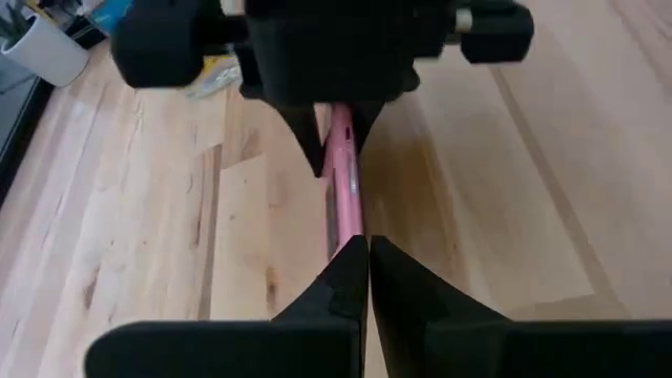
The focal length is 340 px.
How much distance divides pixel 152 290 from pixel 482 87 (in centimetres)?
29.1

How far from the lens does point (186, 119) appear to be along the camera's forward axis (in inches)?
13.99

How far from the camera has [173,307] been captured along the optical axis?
254 millimetres

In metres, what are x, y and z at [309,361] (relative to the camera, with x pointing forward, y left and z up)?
(0.035, 0.003, -0.018)

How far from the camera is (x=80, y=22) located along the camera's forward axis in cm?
55.5

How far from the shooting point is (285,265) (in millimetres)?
233

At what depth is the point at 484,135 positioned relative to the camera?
0.216 metres

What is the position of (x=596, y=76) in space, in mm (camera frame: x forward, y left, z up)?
(204, -156, 70)

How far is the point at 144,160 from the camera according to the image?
353 mm

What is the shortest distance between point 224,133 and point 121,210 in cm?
12.9

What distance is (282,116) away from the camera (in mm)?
190

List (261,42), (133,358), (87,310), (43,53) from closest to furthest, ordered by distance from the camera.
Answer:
(133,358), (261,42), (87,310), (43,53)

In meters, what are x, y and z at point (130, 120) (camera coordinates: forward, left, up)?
(0.401, 0.248, 0.085)

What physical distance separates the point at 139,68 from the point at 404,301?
154 mm

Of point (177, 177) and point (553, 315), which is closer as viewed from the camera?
point (553, 315)

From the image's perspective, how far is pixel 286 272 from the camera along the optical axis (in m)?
0.230

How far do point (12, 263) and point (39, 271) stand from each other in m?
0.059

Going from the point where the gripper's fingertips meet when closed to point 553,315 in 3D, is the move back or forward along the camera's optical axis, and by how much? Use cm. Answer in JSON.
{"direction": "forward", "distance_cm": 5.2}

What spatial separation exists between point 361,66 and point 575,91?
168 mm

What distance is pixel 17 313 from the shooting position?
0.325 metres

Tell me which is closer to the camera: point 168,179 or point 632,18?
point 632,18

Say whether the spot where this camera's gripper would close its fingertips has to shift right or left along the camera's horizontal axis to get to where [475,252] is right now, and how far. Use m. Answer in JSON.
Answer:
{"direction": "right", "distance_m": 0.065}

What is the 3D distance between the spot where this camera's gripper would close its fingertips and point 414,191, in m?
0.117

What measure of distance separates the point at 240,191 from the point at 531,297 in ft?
0.704

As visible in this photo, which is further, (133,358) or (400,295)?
(400,295)

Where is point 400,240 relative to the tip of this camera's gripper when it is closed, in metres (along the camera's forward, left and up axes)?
(0.098, -0.027, -0.011)

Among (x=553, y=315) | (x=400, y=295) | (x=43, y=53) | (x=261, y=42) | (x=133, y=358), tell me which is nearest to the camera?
(x=133, y=358)
